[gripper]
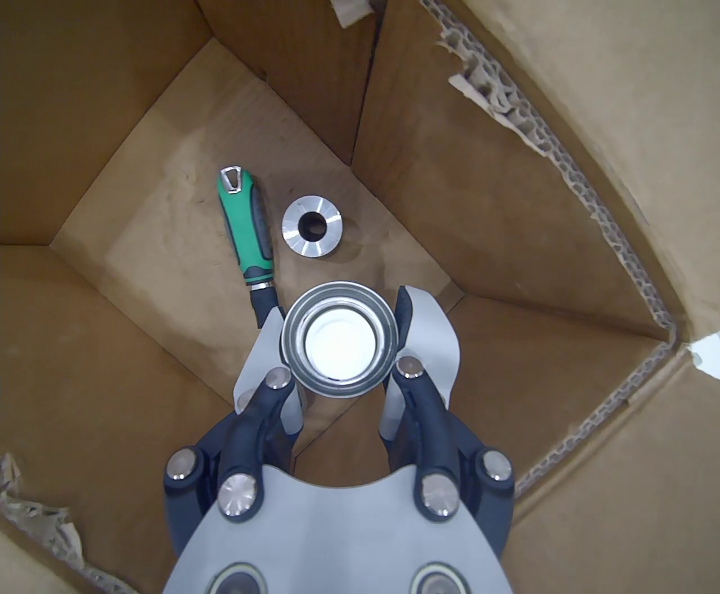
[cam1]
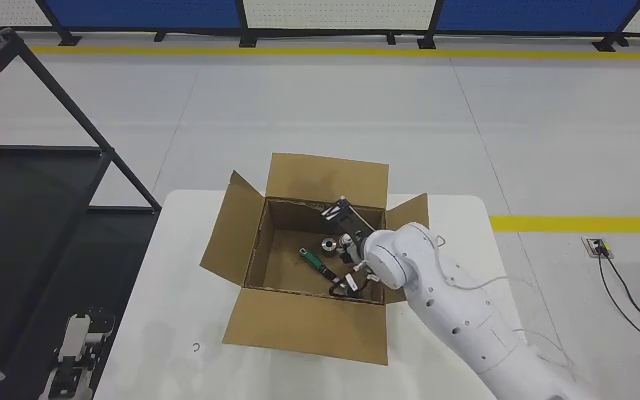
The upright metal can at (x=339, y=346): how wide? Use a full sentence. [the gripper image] To fit around the upright metal can at (x=339, y=346), the fingers should spread 1.5 inches.
